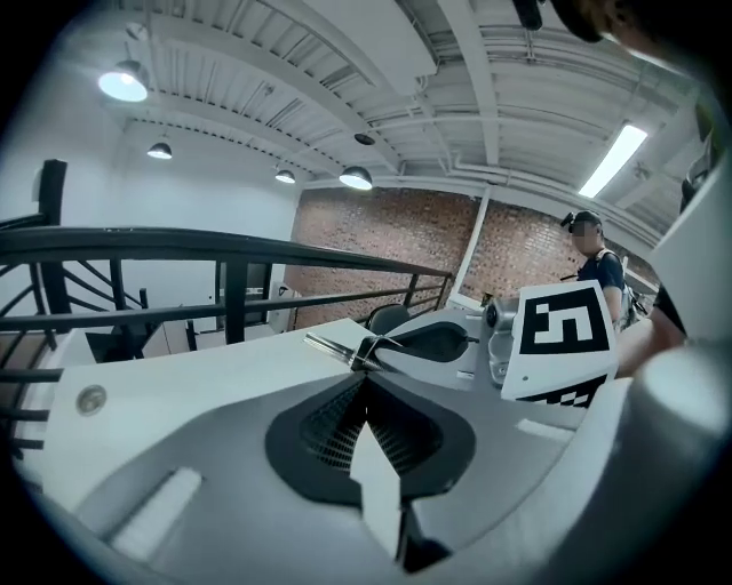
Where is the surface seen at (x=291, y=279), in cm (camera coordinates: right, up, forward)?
(-276.4, 30.2, 609.7)

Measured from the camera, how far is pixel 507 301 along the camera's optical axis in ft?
0.386

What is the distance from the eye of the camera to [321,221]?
16.033 ft

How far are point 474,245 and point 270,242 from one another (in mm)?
2874

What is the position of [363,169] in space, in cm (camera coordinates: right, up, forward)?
(-4.2, 169.4, 220.8)

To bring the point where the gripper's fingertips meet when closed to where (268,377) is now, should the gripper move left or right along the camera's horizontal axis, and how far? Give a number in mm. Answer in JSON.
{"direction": "left", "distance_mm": 208}

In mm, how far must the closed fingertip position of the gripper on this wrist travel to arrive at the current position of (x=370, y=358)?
61

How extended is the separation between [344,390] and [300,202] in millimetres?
6772

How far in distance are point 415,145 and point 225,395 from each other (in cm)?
371.6

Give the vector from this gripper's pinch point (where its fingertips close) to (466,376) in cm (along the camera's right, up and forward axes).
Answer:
(7.3, -1.9, 1.0)

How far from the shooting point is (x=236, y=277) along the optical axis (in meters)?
0.411

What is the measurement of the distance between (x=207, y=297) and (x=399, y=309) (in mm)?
6177

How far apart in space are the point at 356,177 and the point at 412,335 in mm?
2594

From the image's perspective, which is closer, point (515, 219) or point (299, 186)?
point (515, 219)

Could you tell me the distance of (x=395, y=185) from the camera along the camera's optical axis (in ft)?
11.116

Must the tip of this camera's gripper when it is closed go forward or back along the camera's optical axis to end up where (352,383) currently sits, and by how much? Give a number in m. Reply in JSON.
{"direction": "back", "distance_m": 0.032}

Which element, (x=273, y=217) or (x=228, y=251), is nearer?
(x=228, y=251)

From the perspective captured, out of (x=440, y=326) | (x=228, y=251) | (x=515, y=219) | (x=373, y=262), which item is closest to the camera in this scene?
(x=440, y=326)

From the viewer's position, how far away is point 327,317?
4.866m

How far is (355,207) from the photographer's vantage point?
13.495 ft

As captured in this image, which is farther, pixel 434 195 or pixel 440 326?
pixel 434 195

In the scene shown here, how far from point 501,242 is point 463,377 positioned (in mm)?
3089

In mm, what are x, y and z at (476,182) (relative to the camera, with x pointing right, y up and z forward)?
(1802, 1726, 2299)

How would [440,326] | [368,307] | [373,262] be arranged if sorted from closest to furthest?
[440,326]
[373,262]
[368,307]

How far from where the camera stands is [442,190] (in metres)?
2.795

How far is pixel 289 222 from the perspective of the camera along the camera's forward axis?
5.609 meters

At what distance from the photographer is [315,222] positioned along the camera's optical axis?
5.113 metres
